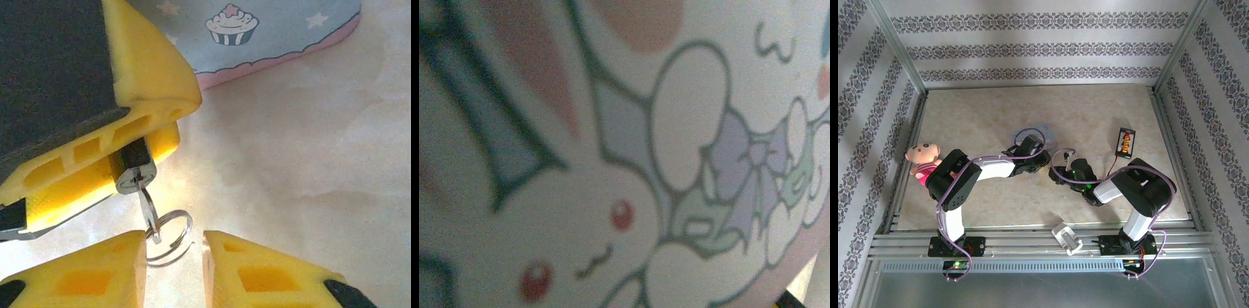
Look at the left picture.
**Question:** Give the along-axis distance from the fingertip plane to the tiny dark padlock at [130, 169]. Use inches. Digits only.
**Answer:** 0.7

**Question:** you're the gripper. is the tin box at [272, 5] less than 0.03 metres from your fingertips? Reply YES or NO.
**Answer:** NO

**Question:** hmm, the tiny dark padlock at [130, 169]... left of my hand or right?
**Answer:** left

